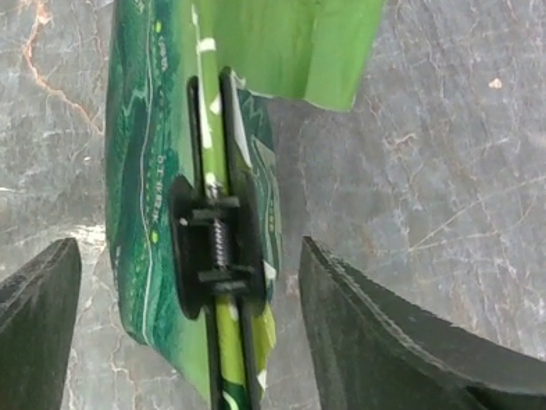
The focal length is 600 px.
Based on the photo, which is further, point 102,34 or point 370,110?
point 370,110

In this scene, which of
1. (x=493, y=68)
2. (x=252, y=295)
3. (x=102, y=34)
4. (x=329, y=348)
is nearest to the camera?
(x=329, y=348)

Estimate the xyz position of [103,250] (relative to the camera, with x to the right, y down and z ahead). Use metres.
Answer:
(-0.102, 0.027, 0.351)

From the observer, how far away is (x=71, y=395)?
330mm

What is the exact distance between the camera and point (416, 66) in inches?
16.64

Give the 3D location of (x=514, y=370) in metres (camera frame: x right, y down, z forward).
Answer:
(0.028, 0.020, 0.076)

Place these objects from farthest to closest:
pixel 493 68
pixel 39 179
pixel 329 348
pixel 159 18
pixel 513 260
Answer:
pixel 493 68, pixel 513 260, pixel 39 179, pixel 159 18, pixel 329 348

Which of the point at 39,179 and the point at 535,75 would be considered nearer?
the point at 39,179

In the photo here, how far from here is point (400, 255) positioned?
390 mm

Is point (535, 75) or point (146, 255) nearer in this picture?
point (146, 255)

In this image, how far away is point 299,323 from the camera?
1.205 feet

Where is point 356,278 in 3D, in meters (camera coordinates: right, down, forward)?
(0.016, 0.014, 0.119)

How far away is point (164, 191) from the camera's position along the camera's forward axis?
0.712 feet

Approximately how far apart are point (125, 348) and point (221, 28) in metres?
0.231

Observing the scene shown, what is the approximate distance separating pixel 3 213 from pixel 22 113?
0.065 meters

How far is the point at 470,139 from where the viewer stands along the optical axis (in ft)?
1.372

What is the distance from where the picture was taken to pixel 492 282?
0.399m

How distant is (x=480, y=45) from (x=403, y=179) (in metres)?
0.119

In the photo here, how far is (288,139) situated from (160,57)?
0.580ft

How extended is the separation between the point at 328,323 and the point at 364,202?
28.1 cm

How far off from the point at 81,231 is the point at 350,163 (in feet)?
0.578

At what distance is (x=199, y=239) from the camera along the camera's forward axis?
0.158 meters

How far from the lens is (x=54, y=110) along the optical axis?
36.2cm
